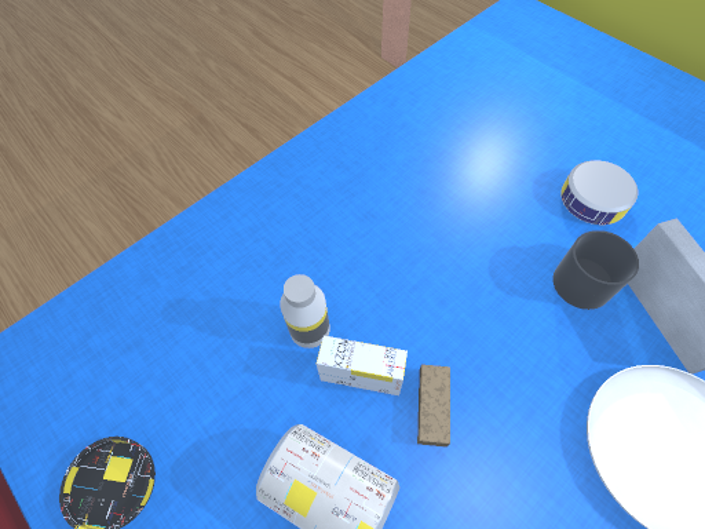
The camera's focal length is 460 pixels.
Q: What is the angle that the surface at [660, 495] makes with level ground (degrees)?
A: about 0 degrees
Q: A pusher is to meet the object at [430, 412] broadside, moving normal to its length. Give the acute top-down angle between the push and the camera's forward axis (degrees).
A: about 84 degrees
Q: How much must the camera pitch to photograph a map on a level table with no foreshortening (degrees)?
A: about 30 degrees
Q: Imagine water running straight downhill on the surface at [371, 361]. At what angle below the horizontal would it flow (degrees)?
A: about 0 degrees
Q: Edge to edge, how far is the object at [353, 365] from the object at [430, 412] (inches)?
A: about 0.7 inches
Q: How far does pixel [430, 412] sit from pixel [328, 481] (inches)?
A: about 5.1 inches
